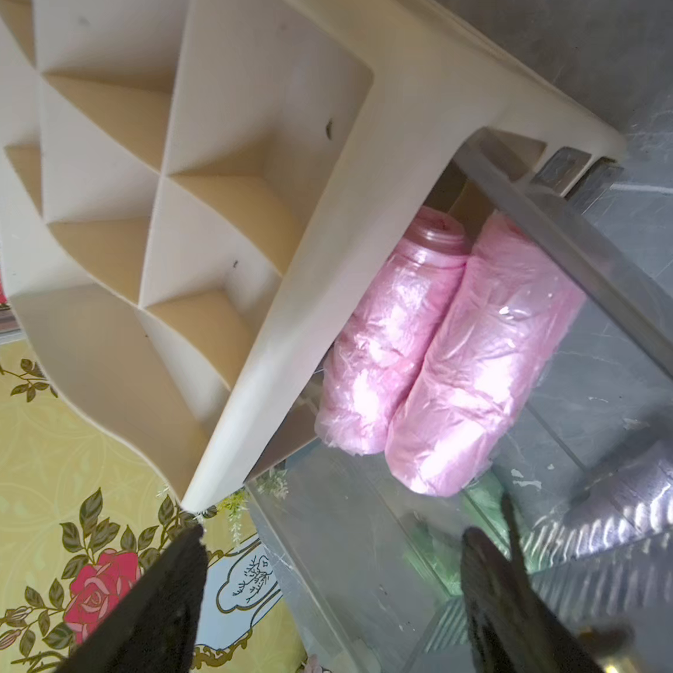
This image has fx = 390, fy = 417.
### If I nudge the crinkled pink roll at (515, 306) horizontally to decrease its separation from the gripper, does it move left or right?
left

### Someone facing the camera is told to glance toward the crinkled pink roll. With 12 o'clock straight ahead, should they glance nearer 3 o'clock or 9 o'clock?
9 o'clock

